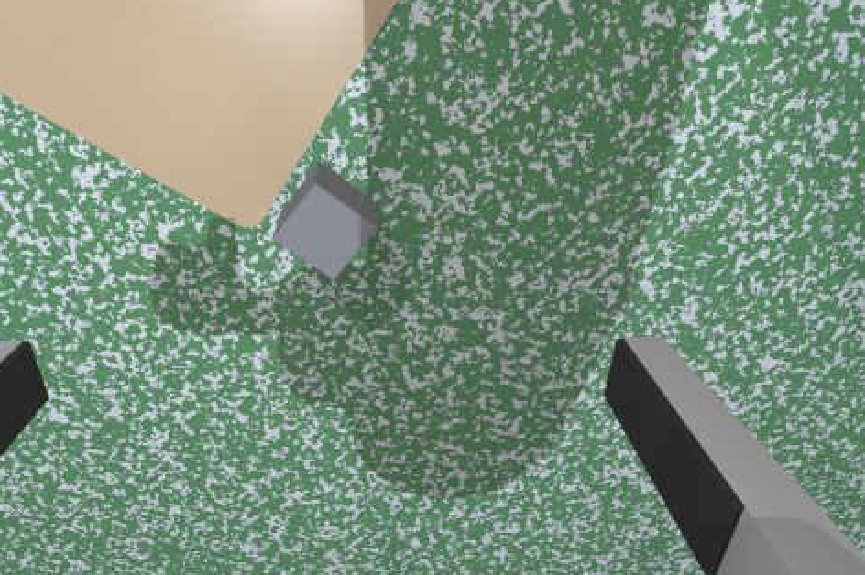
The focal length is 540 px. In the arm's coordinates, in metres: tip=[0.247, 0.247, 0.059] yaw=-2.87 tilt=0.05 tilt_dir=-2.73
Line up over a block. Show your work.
Block: at (327, 222)
Where the gripper would land: (337, 161)
Gap right in the image: about -0.004 m
Gap up in the image: about -0.014 m
Image right, in the arm's axes = (cos(yaw), sin(yaw)) = (cos(-2.87), sin(-2.87)) = (-0.963, -0.268)
Image up, in the arm's axes = (-sin(yaw), cos(yaw)) = (0.268, -0.963)
Move = gap right * image right + gap up * image up = -0.004 * (-0.963, -0.268) + (-0.014) * (0.268, -0.963) = (0.000, 0.015) m
Target = tip + move = (0.247, 0.247) + (0.000, 0.015) = (0.247, 0.262) m
Distance to move = sqrt(0.000^2 + 0.015^2) = 0.015 m
Lined up before moving (within 0.02 m)? 0.015 < 0.02, so yes
